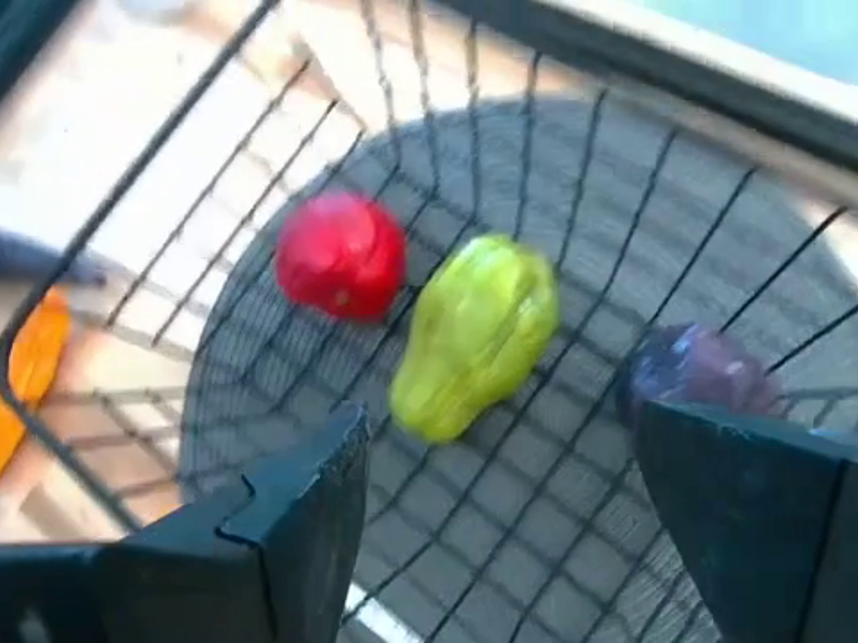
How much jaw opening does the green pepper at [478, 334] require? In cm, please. 6.3 centimetres
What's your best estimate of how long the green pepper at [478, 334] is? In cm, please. 10.3 centimetres
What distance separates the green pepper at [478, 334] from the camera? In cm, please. 25.8 centimetres
